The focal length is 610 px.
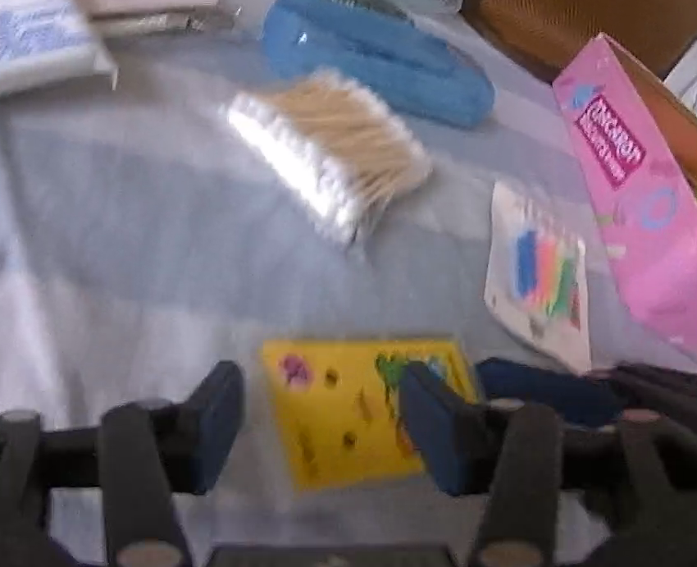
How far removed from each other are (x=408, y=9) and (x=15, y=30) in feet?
1.13

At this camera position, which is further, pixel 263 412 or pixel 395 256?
pixel 395 256

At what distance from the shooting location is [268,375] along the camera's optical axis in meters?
0.17

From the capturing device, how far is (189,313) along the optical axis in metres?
0.17

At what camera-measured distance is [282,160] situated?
0.705 feet

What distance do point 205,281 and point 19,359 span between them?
2.53 inches

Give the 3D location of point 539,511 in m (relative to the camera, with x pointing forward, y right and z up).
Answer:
(0.070, 0.024, -0.029)

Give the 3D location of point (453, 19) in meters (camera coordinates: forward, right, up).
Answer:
(0.502, 0.095, 0.233)

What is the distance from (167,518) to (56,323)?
97mm

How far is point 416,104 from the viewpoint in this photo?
31.3 cm

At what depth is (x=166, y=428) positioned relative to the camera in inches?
4.03

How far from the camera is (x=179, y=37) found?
0.823 feet

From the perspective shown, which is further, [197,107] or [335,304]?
[197,107]

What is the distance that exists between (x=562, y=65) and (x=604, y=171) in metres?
0.30

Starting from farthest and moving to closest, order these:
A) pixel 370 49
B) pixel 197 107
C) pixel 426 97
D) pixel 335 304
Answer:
pixel 426 97, pixel 370 49, pixel 197 107, pixel 335 304

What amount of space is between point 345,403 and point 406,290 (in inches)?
2.55

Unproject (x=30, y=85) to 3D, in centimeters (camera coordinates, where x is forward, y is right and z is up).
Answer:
(17.1, -10.3, 6.3)

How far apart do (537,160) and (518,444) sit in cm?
32.8

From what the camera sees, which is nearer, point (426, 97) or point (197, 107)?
point (197, 107)

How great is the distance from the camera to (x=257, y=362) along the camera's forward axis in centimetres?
17.7

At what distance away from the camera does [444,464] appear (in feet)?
0.35

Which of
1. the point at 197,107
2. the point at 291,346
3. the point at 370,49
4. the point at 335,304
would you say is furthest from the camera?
the point at 370,49

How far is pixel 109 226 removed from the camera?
0.570 feet
